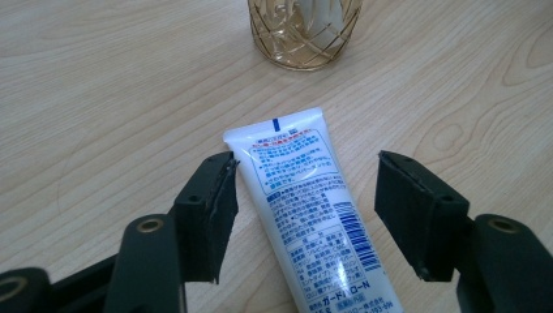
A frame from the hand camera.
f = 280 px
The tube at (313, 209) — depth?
13.1 centimeters
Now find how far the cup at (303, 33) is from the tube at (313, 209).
11.0 centimeters
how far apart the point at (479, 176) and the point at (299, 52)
13.4 centimeters
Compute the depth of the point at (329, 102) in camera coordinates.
18.7 centimeters
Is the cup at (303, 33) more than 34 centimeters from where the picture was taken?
No
